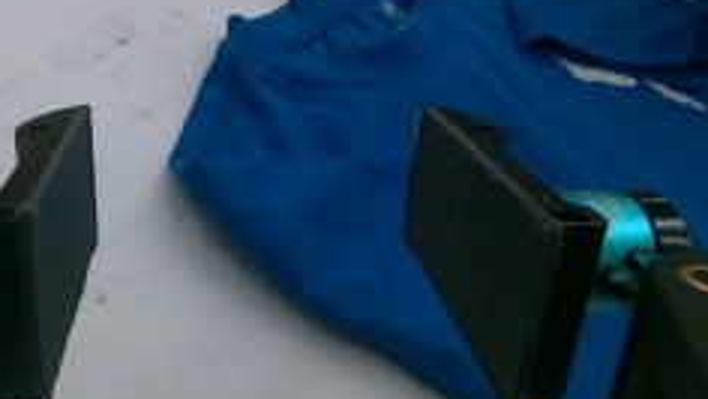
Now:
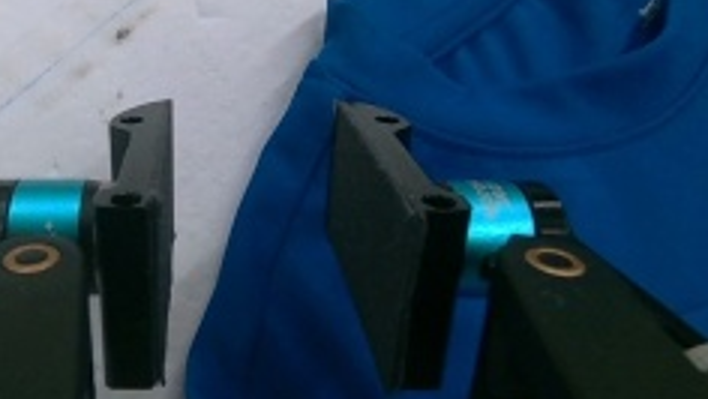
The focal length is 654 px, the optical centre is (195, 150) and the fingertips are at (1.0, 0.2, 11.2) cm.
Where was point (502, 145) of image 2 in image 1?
[321, 81]
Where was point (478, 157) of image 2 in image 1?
[311, 87]
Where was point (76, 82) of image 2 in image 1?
[99, 61]
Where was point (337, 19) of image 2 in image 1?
[235, 30]
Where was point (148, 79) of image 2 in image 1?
[138, 60]
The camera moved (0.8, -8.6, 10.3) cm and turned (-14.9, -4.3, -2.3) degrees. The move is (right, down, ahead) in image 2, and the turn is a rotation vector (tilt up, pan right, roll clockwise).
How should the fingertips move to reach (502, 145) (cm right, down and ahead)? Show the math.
Match in image 1: (321, 81)
Lens distortion: small
Without the rotation = (321, 81) rotated by (14.9, 4.3, 2.3) degrees = (389, -96)
Shift in y = -96 − 145 = -241 px
Pixels from centre = -96 − 150 = -246 px
Depth = (focal length × move down − pixels from centre × move ahead) ÷ shift = (654 × (-8.6) − (-246) × 10.3) ÷ (-241) = (-5624.4 − (-2533.8)) ÷ (-241) = -3090.6 ÷ (-241) = 12.8 cm
Right of the camera = (x − centre x) × depth ÷ focal length = (502 − 195) × 12.8 ÷ 654 = 6.0 cm
Down from the camera = (y − centre y) × depth ÷ focal length = (145 − 150) × 12.8 ÷ 654 = -0.1 cm
From the fingertips = (right, down, depth) − fingertips = (6.0, -0.1, 12.8) − (1.0, 0.2, 11.2) = (5.0, -0.3, 1.6) cm
Between the fingers? no
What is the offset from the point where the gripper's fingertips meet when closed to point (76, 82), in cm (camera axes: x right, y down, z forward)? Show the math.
Match in image 1: (99, 61)
Lens distortion: small
Without the rotation = (99, 61) rotated by (14.9, 4.3, 2.3) degrees = (151, -125)
Shift in y = -125 − 82 = -207 px
Pixels from centre = -125 − 150 = -275 px
Depth = (focal length × move down − pixels from centre × move ahead) ÷ shift = (654 × (-8.6) − (-275) × 10.3) ÷ (-207) = (-5624.4 − (-2832.5)) ÷ (-207) = -2791.9 ÷ (-207) = 13.5 cm
Right of the camera = (x − centre x) × depth ÷ focal length = (76 − 195) × 13.5 ÷ 654 = -2.5 cm
Down from the camera = (y − centre y) × depth ÷ focal length = (82 − 150) × 13.5 ÷ 654 = -1.4 cm
From the fingertips = (right, down, depth) − fingertips = (-2.5, -1.4, 13.5) − (1.0, 0.2, 11.2) = (-3.5, -1.6, 2.3) cm
Between the fingers? no
